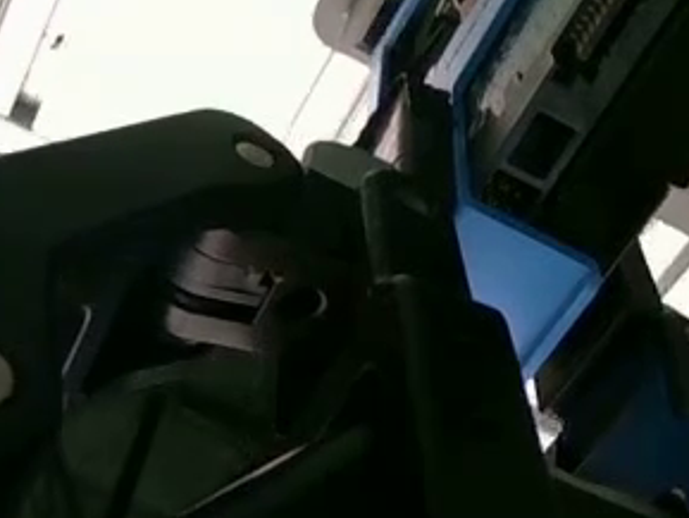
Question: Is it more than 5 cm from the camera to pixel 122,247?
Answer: Yes

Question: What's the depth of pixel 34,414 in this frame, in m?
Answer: 0.069

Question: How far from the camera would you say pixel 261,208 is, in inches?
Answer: 4.1

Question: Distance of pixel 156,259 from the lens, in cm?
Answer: 10.1

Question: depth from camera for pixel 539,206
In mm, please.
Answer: 122

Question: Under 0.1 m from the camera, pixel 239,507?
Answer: Yes

